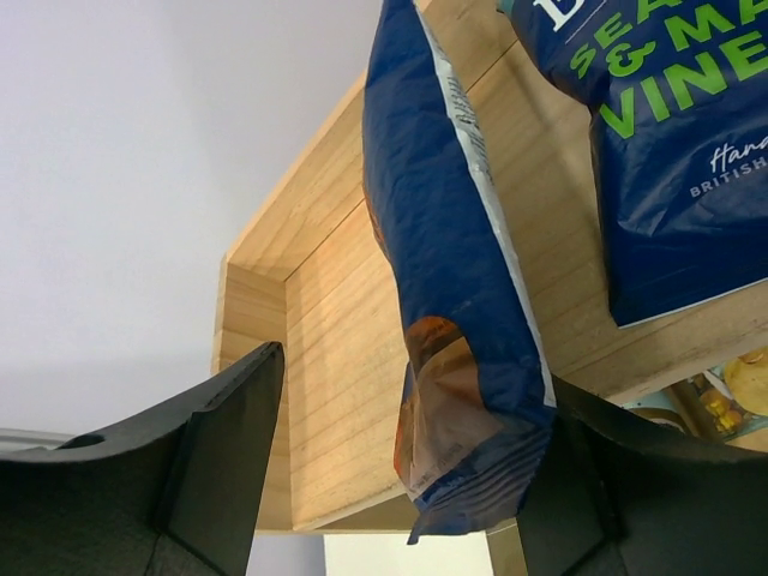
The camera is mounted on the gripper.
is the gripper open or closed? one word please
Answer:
open
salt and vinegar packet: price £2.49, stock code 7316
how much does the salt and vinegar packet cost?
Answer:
£2.49
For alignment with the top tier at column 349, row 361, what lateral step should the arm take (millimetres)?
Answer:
21mm left or so.
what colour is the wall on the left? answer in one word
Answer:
white
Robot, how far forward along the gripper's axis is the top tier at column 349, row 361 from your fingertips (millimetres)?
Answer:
70mm along the approach axis.
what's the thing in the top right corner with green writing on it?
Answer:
a bag of crisps
